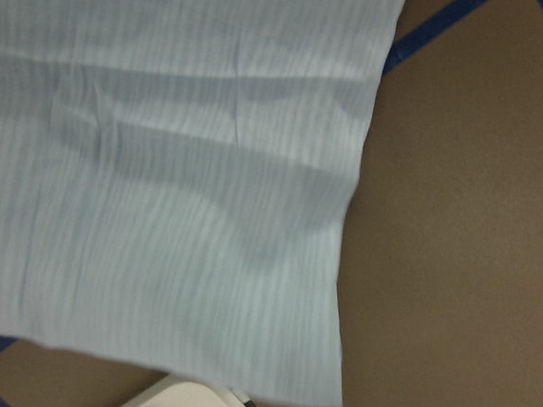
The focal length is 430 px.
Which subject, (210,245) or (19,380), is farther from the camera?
(19,380)

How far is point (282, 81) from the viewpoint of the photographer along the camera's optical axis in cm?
21.6

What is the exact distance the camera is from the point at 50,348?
0.260m

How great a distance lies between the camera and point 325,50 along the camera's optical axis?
0.213 metres

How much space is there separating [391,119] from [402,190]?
0.129 feet

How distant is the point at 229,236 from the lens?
0.777ft

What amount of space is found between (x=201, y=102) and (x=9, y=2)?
102mm

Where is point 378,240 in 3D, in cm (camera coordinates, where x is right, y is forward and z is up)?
(6.0, 24.4, -2.1)

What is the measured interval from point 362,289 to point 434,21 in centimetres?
14.9

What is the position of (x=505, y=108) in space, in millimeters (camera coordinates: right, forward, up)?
(121, 223, 49)

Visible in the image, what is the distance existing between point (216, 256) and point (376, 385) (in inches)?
5.21

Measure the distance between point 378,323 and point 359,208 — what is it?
0.242ft

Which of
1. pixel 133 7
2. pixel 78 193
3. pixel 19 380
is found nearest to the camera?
pixel 133 7

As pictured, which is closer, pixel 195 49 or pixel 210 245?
pixel 195 49

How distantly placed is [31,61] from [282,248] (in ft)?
0.523

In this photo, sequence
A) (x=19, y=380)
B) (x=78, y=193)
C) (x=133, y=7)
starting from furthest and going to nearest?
(x=19, y=380) → (x=78, y=193) → (x=133, y=7)

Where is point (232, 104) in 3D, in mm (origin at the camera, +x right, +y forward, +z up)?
(-20, 219, 50)

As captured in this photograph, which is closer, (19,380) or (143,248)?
(143,248)

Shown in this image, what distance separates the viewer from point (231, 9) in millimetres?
210

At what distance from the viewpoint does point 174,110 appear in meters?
0.219

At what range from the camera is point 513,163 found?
0.231m

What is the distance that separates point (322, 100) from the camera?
21.8cm

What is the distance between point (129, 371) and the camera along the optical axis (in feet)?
0.870
